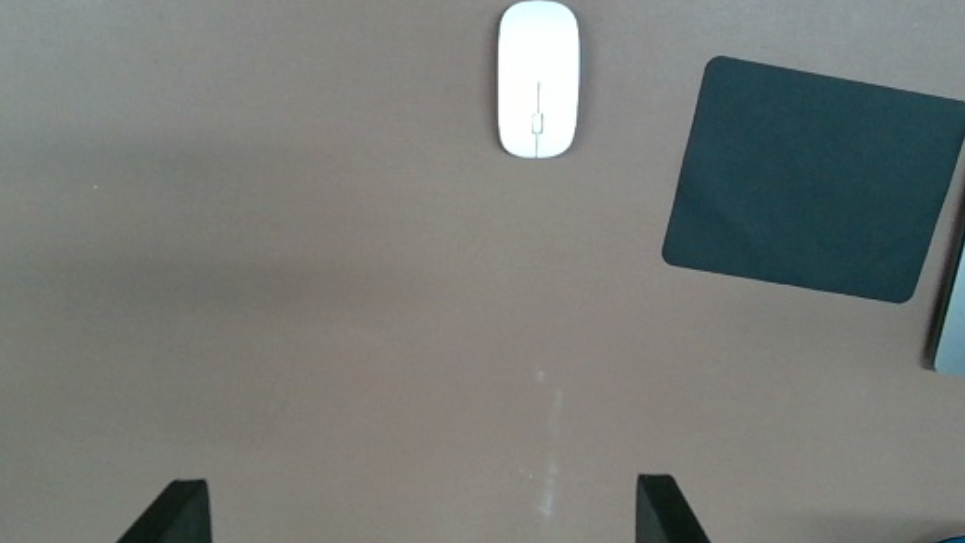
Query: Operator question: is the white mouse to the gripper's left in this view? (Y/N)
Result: N
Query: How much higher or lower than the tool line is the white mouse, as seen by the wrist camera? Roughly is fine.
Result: up 0.17 m
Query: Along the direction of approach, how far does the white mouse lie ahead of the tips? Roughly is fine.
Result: around 0.36 m
